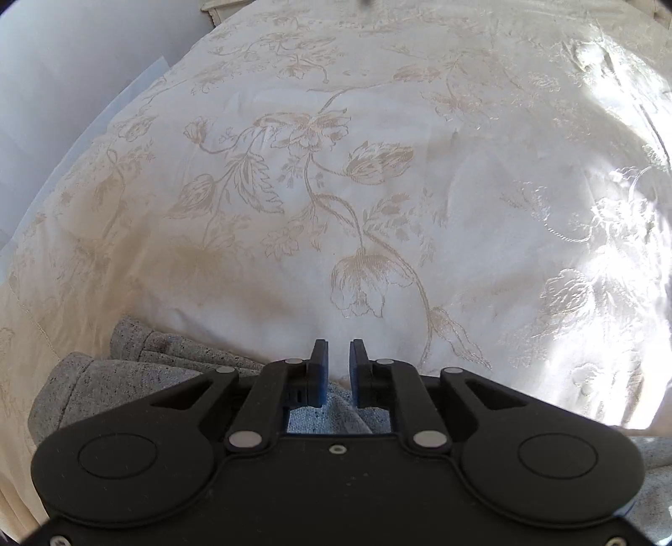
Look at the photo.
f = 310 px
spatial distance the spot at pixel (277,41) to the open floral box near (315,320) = Can't see any open floral box.
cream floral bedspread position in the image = (336,167)
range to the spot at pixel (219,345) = 8.2 in.
